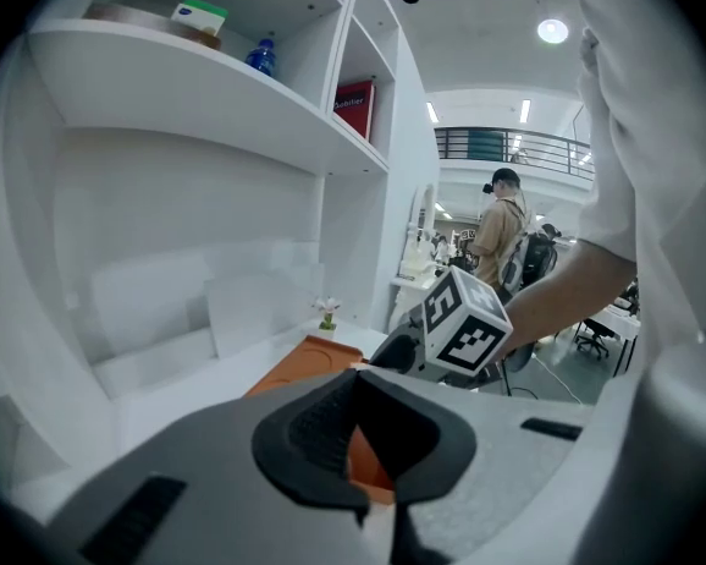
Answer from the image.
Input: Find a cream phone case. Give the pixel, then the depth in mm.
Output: I can't see the cream phone case here.
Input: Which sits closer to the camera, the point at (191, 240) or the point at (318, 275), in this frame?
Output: The point at (191, 240).
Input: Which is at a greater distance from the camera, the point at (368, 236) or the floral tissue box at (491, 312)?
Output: I don't see any floral tissue box in this image.
